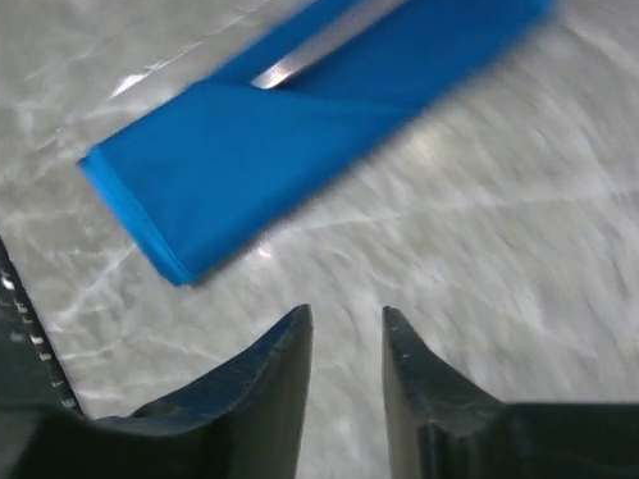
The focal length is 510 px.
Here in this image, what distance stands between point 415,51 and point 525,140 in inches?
2.88

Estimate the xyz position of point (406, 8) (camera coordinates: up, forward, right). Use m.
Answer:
(0.119, 0.260, 0.045)

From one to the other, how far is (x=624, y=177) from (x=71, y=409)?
0.331 meters

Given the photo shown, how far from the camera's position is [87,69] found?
31.1 centimetres

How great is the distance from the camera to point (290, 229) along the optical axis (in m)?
0.280

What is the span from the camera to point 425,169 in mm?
267

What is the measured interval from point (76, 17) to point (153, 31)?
0.166 feet

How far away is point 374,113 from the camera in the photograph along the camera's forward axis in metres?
0.259

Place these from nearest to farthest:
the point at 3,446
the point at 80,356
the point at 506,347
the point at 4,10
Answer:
1. the point at 3,446
2. the point at 506,347
3. the point at 80,356
4. the point at 4,10

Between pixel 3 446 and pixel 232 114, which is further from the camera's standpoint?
pixel 232 114

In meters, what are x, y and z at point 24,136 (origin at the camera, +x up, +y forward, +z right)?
(0.061, 0.317, -0.175)

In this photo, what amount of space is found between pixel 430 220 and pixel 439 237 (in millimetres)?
10

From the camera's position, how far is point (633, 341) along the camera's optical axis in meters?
0.240

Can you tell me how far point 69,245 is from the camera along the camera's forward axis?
0.306 metres

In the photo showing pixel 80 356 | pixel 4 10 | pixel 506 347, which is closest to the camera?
pixel 506 347

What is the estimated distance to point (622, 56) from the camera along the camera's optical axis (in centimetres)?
25.0

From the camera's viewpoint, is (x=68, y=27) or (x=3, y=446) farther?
(x=68, y=27)

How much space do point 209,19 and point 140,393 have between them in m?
0.217

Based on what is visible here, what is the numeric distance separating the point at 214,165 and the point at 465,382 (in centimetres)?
20.6

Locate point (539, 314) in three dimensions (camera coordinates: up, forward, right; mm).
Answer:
(-39, 250, 114)

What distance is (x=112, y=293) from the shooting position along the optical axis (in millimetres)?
299

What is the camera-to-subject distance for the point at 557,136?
0.834 feet

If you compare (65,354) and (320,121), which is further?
(65,354)
